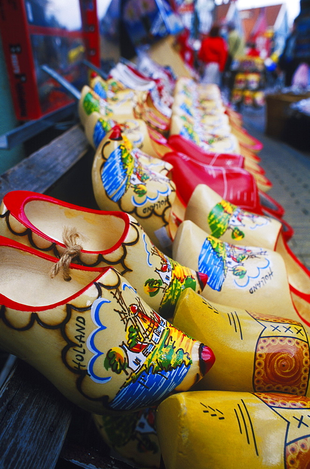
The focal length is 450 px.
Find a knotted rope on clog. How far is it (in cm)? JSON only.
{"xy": [68, 252], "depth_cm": 44.7}
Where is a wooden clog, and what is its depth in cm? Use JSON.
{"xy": [131, 185], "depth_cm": 60.6}
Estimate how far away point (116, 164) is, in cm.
60.4
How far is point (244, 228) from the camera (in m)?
0.681
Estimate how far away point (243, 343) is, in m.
0.460
